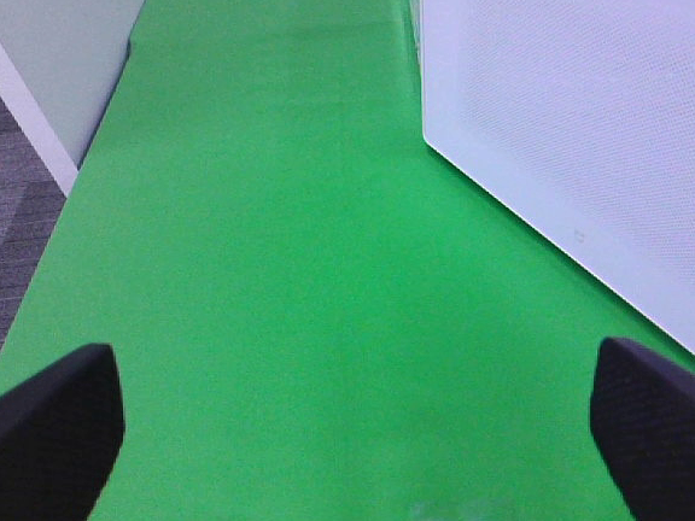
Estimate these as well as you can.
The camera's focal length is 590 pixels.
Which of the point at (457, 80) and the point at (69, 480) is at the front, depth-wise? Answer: The point at (69, 480)
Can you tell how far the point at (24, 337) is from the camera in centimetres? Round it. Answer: 47 cm
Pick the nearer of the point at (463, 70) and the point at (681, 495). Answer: The point at (681, 495)
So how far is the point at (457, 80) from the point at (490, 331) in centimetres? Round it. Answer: 19 cm
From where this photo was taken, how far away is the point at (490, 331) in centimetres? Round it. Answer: 42 cm
